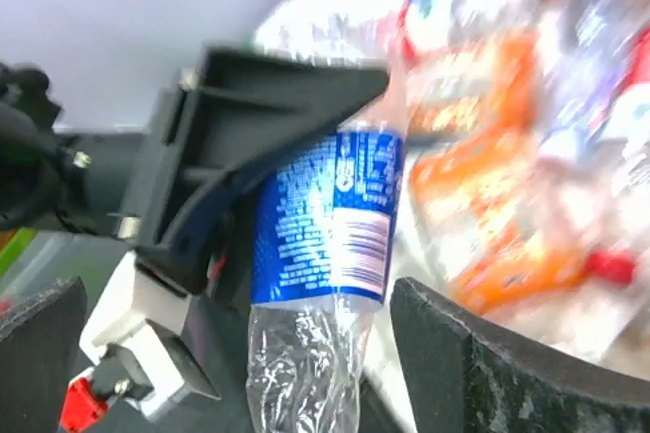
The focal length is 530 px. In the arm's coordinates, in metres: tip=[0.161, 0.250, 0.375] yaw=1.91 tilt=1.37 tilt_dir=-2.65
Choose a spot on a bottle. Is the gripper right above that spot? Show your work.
Bottle: at (326, 217)
Going straight down, the gripper lands at: (528, 402)
Gap right in the picture ~ -0.007 m
Gap up in the picture ~ 0.051 m
Picture right, in the arm's axes = (cos(yaw), sin(yaw)) = (cos(1.91), sin(1.91)) = (-0.333, 0.943)
Picture up, in the arm's axes = (-sin(yaw), cos(yaw)) = (-0.943, -0.333)
Move = gap right * picture right + gap up * picture up = -0.007 * (-0.333, 0.943) + 0.051 * (-0.943, -0.333) = (-0.046, -0.024) m
New position = tip + move = (0.161, 0.250) + (-0.046, -0.024) = (0.115, 0.226) m
Length of the move = sqrt((-0.046)**2 + (-0.024)**2) = 0.052 m
Lined up (within 0.02 m)? 0.052 >= 0.02, so no
